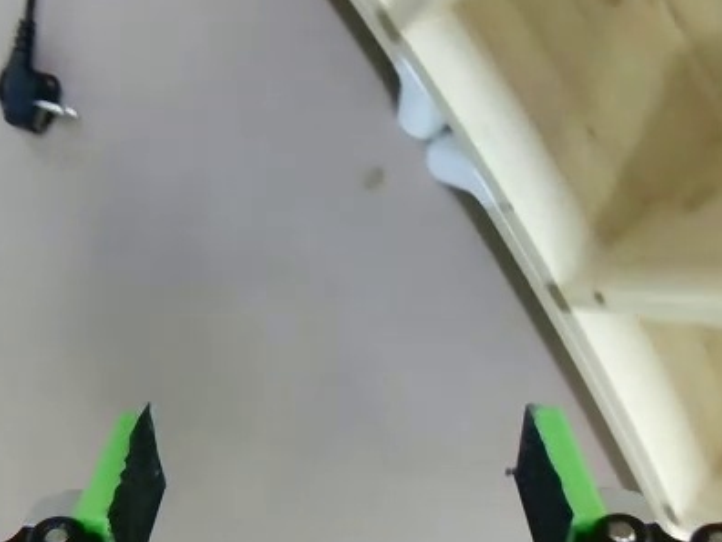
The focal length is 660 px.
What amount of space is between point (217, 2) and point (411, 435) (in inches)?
12.27

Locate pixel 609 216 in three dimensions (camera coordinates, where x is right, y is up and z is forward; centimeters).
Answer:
(15.5, 3.3, 39.1)

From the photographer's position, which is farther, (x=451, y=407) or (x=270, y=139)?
(x=451, y=407)

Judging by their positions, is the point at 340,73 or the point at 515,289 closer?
the point at 340,73

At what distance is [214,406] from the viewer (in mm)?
399

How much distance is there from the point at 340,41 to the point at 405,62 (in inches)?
2.59

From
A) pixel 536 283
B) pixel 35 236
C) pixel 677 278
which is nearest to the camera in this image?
pixel 677 278

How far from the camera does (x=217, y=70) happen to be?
399 millimetres

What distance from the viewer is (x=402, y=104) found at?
413 millimetres

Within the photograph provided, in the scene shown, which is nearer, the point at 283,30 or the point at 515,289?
the point at 283,30

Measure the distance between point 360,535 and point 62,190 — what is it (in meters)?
0.295

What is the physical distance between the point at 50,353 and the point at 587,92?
370mm

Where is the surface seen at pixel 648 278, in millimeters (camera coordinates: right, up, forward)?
(147, -5, 318)

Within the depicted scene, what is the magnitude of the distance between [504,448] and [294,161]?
244 mm

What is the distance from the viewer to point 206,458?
397 mm

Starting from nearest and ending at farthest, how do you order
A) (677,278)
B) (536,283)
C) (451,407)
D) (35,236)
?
1. (677,278)
2. (35,236)
3. (536,283)
4. (451,407)

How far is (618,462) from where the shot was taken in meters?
0.475

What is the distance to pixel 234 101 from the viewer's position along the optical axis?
40.2 centimetres

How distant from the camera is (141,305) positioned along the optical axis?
0.387 meters

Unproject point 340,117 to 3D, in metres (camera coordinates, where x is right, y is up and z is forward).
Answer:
(-0.013, 0.099, 0.419)

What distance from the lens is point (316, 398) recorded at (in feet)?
1.363

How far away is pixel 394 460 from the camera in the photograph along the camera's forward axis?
1.408 feet

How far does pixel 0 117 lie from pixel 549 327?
39.5cm
